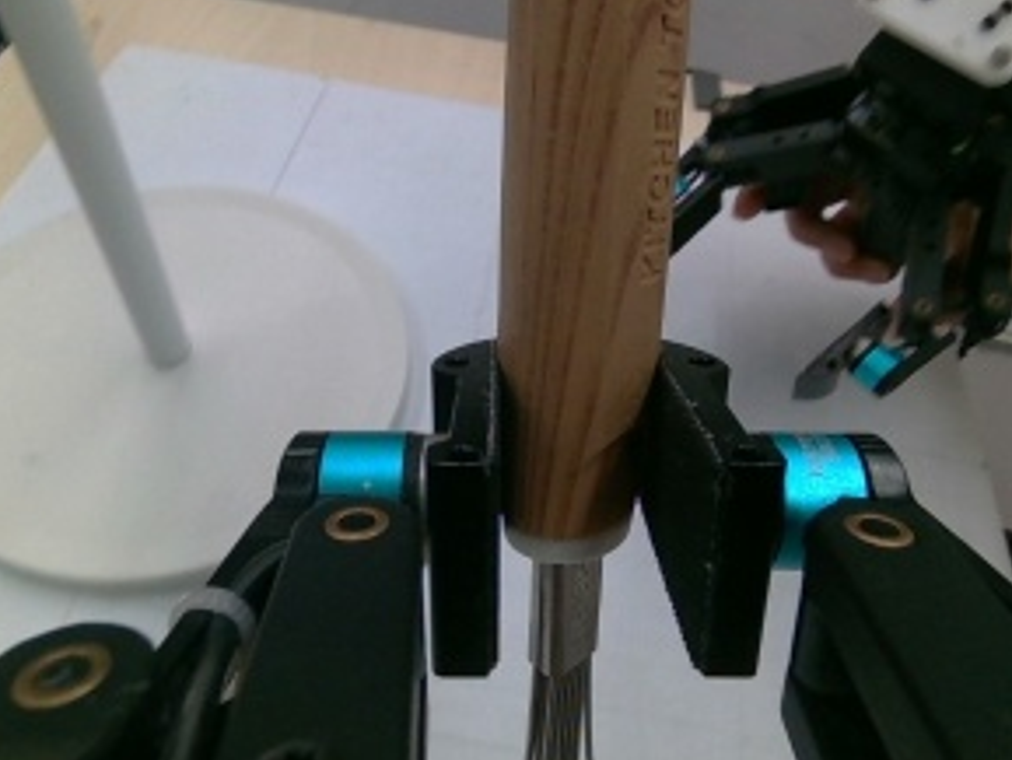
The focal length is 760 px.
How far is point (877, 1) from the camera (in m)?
0.239
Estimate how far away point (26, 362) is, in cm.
32.0
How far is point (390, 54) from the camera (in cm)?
51.8
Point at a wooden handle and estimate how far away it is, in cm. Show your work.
Pixel: (597, 57)
Edges: (502, 250), (666, 258)
Apparent size = √((666 - 502)² + (258 - 250)²) = 164 px
Physical size ≈ 1.8 cm
Distance = focal length × physical size / apparent size = 760 × 1.8 / 164 = 8.3 cm
